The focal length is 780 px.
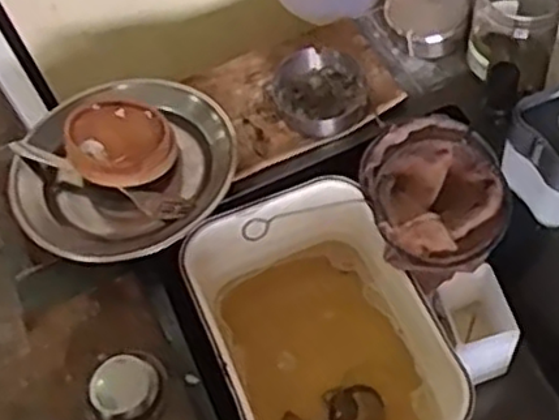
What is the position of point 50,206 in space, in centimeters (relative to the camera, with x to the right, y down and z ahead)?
(-21.9, -0.5, 78.9)

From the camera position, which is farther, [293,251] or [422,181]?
[293,251]

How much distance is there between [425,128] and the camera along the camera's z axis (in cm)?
80.4

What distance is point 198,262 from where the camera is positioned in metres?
0.81

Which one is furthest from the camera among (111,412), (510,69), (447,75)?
(447,75)

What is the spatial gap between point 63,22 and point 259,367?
47.5cm

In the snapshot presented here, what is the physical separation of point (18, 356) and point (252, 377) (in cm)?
115.7

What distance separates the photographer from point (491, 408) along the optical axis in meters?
1.00

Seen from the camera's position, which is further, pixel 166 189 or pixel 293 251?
pixel 293 251

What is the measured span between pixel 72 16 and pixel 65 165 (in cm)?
24.0

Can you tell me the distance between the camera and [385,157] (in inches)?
30.94

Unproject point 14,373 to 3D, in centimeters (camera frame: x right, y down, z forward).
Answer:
(-57.3, 35.5, 183.5)

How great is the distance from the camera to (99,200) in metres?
0.82

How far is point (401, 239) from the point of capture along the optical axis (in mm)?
727

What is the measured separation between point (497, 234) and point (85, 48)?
58.0cm

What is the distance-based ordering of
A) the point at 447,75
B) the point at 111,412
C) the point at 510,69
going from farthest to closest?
1. the point at 447,75
2. the point at 510,69
3. the point at 111,412

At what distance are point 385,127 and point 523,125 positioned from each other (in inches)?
6.98

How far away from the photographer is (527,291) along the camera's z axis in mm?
915

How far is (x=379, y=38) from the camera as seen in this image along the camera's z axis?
89.6 cm

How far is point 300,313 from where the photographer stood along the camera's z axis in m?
0.88

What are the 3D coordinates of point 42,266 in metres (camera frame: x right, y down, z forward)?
(-0.221, 0.052, 0.778)

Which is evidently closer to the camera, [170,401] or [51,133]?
[170,401]

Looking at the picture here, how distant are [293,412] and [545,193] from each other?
0.36m
